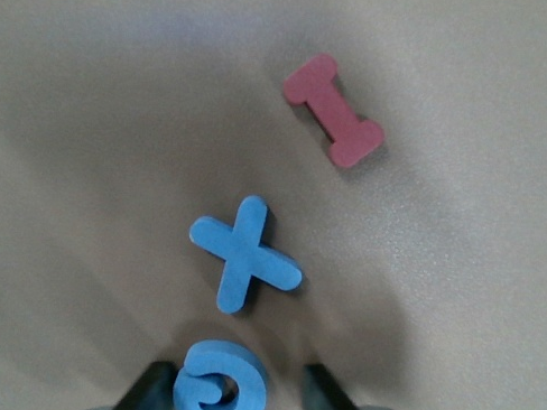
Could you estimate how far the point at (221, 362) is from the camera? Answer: about 141 mm
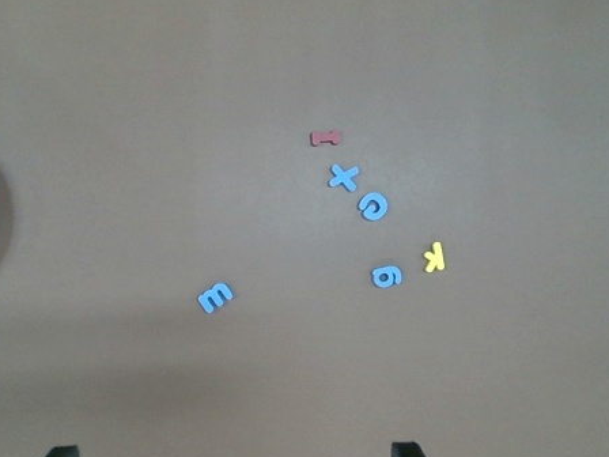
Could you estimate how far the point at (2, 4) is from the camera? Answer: about 594 mm
